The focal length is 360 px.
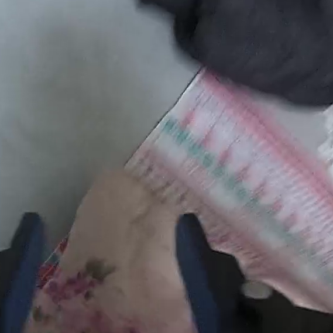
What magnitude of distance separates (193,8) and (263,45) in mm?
90

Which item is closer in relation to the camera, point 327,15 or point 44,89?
point 44,89

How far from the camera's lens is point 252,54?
0.39 metres

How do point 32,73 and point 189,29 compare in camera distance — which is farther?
point 189,29

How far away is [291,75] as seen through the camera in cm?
42.3

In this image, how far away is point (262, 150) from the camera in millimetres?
411

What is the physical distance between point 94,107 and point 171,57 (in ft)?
0.46

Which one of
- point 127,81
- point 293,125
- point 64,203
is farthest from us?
point 293,125

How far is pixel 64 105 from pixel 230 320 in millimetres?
239

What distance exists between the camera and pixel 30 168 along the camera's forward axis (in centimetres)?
24.0

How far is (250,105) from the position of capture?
0.44 meters

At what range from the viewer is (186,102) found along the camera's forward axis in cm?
37.5

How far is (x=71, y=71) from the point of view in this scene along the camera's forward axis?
304 millimetres

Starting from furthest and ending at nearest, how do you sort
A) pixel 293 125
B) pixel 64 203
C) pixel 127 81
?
pixel 293 125
pixel 127 81
pixel 64 203

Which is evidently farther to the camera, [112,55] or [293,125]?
[293,125]

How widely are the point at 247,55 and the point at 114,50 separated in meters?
0.15

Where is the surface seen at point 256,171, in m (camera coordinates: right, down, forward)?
(0.098, 0.006, 0.385)

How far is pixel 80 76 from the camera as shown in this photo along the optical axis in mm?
308

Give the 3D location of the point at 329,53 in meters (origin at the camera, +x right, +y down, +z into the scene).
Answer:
(0.217, -0.141, 0.421)

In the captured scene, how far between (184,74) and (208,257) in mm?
318

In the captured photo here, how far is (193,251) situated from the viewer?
11.2 cm

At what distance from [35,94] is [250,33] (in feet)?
0.80

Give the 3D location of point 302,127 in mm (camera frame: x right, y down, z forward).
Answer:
(197, -52, 492)
